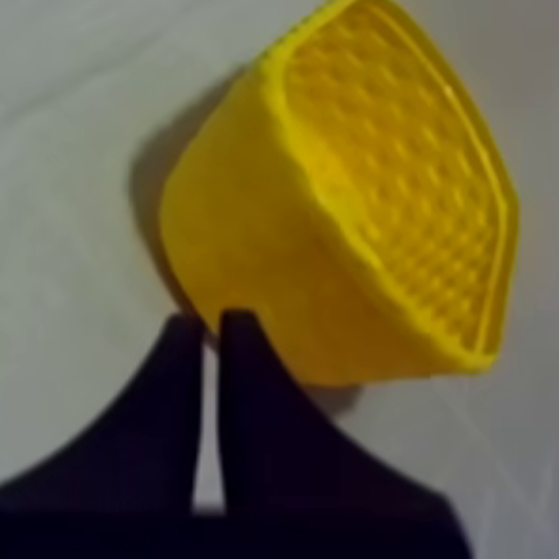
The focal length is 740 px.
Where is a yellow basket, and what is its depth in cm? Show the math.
Pixel: (278, 197)
Endpoints: (241, 79), (460, 370)
Span in the image = √((460 - 241)² + (370 - 79)²) = 364 px
Real span ≈ 15.6 cm
Depth = focal length × real span / span in the image = 740 × 15.6 / 364 = 31.7 cm
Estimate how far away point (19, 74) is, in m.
0.337
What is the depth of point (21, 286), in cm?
29.1
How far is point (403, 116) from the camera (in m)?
0.466
